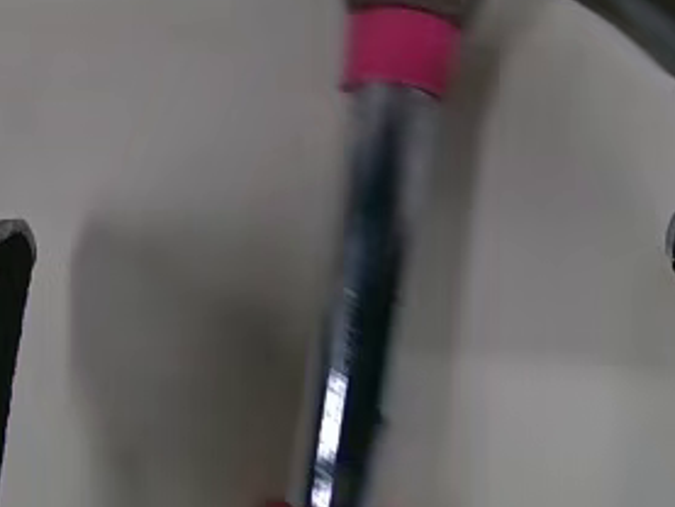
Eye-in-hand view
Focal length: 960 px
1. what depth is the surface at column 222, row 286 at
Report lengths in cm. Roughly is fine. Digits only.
11
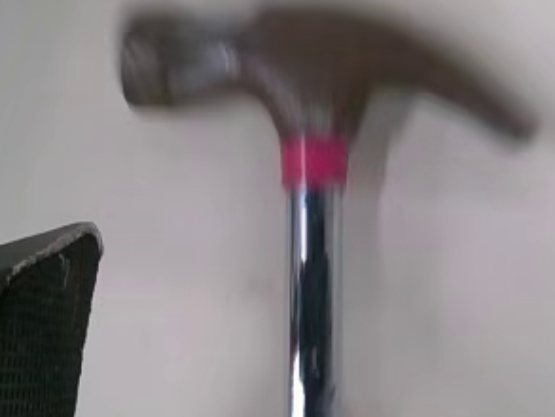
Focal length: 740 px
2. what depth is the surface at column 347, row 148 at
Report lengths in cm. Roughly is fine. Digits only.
14
